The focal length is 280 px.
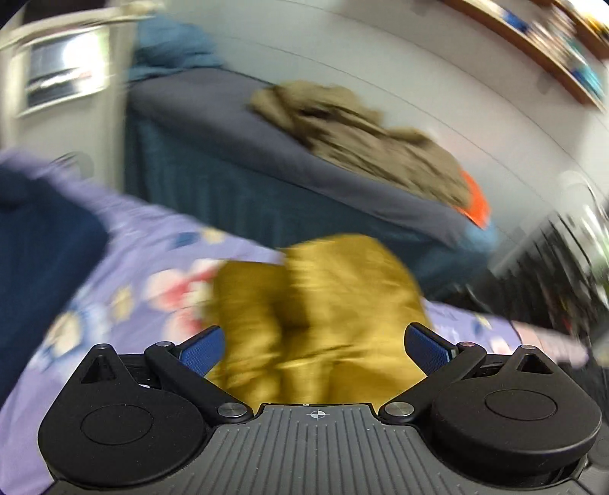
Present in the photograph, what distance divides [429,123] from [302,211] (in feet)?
2.684

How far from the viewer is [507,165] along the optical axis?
109.3cm

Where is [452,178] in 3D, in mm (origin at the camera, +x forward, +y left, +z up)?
(759, -416, 239)

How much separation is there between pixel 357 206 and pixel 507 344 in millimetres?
531

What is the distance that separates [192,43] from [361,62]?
2.746 ft

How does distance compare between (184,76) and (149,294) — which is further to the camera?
(184,76)

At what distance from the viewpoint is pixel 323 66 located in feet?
3.828

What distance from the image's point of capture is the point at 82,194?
374mm

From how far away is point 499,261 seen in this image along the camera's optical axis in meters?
1.348

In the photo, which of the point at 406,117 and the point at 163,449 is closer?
the point at 163,449

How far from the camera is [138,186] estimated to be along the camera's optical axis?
103.5cm

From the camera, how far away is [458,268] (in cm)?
82.8

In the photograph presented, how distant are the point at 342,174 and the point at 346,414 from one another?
75.6 centimetres

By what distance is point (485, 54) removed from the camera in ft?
2.787

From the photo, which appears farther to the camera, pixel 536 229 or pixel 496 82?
pixel 536 229

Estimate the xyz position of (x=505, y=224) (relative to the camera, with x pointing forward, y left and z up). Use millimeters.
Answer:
(1245, -1010, 178)

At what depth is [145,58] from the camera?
79.3 centimetres

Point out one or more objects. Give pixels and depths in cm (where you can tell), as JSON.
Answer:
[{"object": "folded navy garment", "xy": [42, 267]}, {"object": "olive garment", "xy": [365, 141], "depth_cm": 78.1}, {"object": "blurred garment", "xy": [324, 305]}, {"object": "grey daybed", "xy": [236, 130], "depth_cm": 80.0}]
